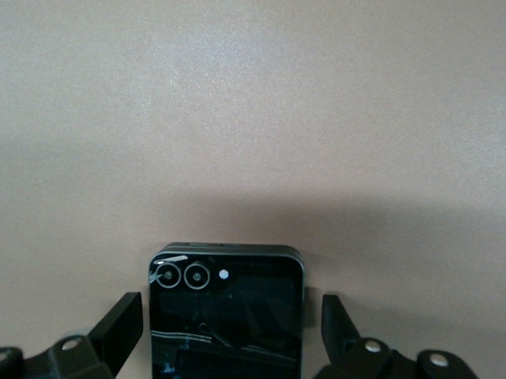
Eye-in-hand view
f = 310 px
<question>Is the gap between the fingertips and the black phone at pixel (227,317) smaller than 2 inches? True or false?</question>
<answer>true</answer>
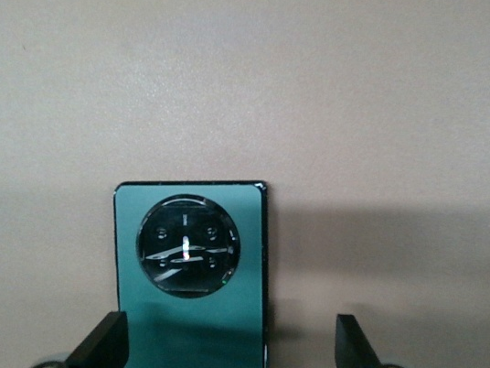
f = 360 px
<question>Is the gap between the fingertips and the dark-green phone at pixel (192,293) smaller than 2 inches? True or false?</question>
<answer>true</answer>
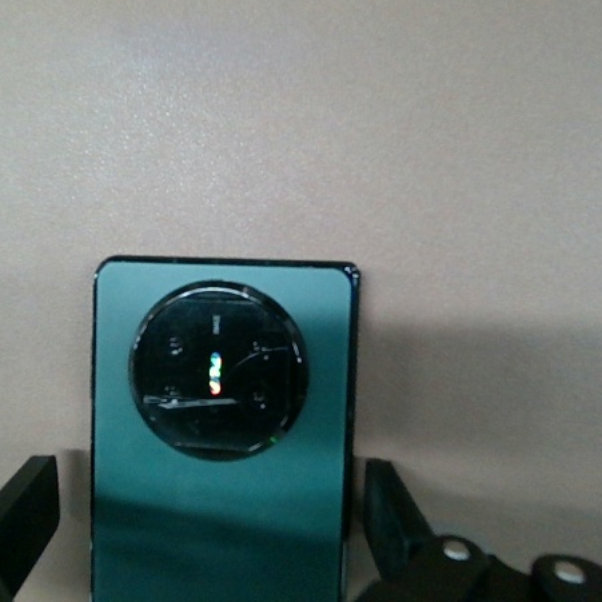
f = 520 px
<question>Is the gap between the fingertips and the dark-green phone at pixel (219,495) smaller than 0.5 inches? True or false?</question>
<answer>false</answer>
